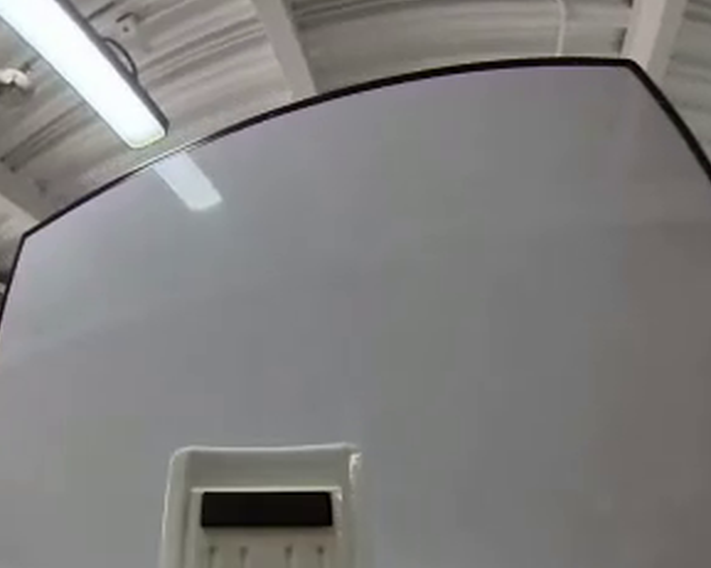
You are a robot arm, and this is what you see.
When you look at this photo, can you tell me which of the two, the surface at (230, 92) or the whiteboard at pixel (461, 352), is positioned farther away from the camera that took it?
surface at (230, 92)
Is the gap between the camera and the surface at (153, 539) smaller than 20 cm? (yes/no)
No.
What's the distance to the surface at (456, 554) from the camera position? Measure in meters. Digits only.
0.264
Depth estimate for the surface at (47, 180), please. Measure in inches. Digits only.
69.6
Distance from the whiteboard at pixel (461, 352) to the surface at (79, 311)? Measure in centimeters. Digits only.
54.9
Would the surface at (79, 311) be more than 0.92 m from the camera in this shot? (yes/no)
No.
